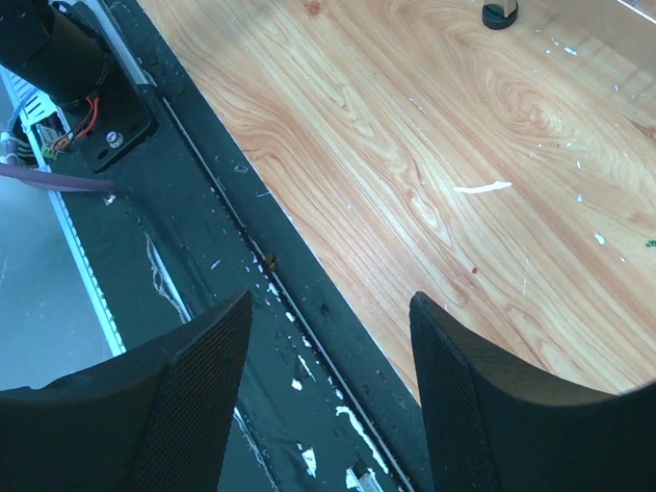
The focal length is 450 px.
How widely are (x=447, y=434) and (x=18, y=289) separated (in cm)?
40.4

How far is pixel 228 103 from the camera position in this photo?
361 millimetres

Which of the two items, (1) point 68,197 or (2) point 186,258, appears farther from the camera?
(1) point 68,197

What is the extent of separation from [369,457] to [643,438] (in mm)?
241

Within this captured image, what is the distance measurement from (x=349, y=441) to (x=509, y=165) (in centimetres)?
19.0

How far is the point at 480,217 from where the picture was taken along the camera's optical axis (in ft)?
0.874

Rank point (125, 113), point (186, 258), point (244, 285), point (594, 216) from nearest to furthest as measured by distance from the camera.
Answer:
point (594, 216) → point (244, 285) → point (186, 258) → point (125, 113)

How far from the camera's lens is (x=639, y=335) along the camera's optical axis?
0.221 metres

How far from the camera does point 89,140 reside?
1.282 ft

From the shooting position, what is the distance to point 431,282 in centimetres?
26.6

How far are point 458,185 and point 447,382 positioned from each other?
0.205 m

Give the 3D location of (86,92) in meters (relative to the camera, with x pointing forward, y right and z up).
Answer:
(0.391, -0.207, 0.132)

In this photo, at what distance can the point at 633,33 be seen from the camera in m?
0.236

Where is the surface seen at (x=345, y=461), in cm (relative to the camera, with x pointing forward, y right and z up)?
(25.7, 1.0, -12.4)

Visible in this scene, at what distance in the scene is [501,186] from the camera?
0.877ft

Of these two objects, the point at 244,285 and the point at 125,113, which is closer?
the point at 244,285

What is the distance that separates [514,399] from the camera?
5.9 cm

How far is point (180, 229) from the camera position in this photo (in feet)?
1.121

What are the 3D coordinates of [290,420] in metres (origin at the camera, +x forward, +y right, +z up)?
(0.273, -0.022, -0.106)

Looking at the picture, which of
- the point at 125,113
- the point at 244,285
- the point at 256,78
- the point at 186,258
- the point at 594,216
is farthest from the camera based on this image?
the point at 125,113

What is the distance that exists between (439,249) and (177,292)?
18.6 cm

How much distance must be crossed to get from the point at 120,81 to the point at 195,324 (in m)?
0.361
